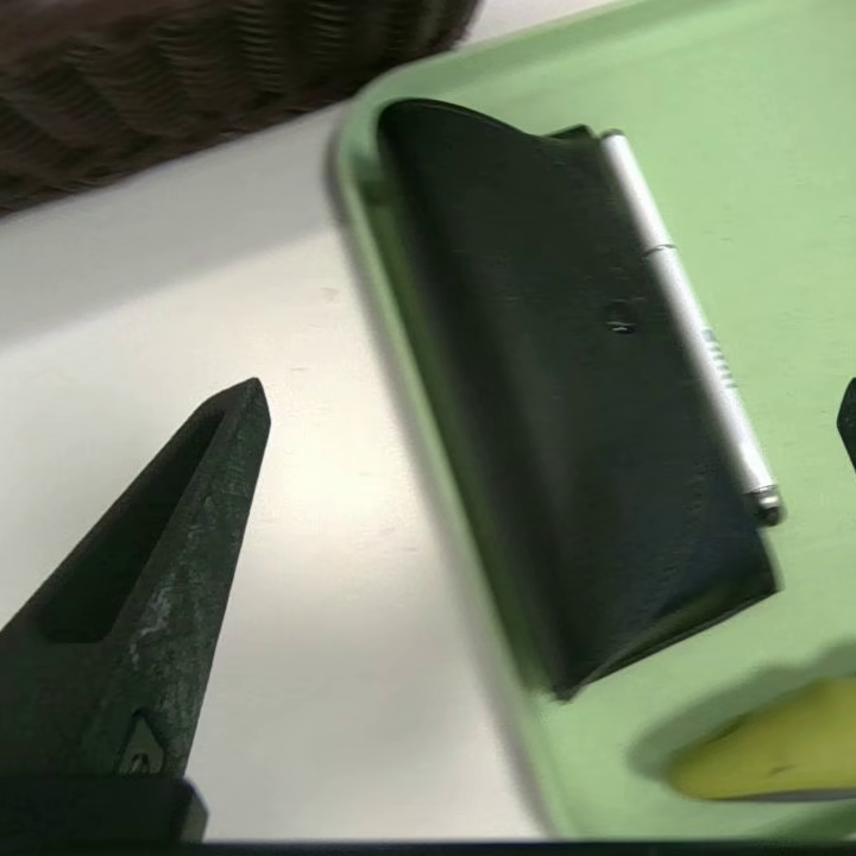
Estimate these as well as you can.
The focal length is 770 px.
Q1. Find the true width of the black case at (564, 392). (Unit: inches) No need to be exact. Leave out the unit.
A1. 3

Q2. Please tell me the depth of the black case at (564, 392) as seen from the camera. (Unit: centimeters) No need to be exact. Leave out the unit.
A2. 20

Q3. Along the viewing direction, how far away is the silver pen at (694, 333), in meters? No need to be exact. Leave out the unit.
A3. 0.23

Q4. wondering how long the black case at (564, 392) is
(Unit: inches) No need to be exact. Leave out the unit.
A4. 7

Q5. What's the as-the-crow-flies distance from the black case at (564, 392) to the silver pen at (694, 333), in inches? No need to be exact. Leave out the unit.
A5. 2

